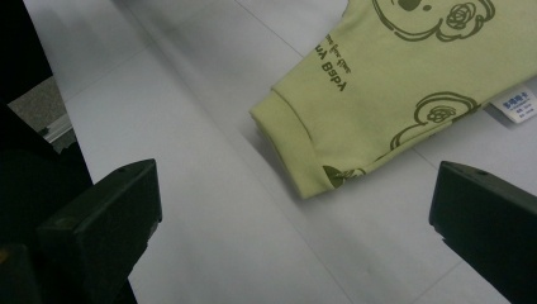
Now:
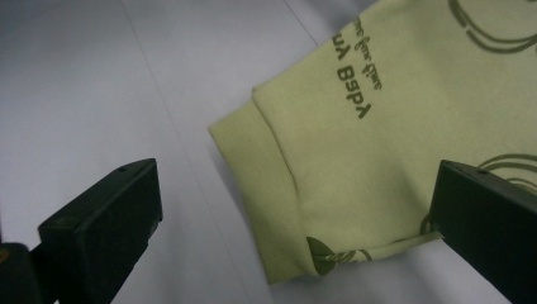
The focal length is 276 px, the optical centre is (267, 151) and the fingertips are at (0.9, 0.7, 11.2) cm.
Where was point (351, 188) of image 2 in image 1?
[344, 133]
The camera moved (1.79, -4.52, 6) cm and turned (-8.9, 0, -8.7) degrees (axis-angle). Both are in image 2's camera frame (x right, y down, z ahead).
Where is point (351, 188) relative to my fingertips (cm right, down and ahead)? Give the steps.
In image 1: (344, 133)
Lens distortion: small
Corrected for the turn = (344, 133) rotated by (8.9, 0, 8.7) degrees = (351, 102)
Shift in y = 102 − 188 = -86 px
Pixels from centre = 102 − 151 = -49 px
Depth = (focal length × move down − pixels from centre × move ahead) ÷ shift = (276 × (-4.52) − (-49) × 6) ÷ (-86) = (-1247.52 − (-294)) ÷ (-86) = -953.52 ÷ (-86) = 11.1 cm
Right of the camera = (x − centre x) × depth ÷ focal length = (351 − 267) × 11.1 ÷ 276 = 3.4 cm
Down from the camera = (y − centre y) × depth ÷ focal length = (188 − 151) × 11.1 ÷ 276 = 1.5 cm
From the fingertips = (right, down, depth) − fingertips = (3.4, 1.5, 11.1) − (0.9, 0.7, 11.2) = (2.5, 0.8, -0.1) cm
Between the fingers? maybe
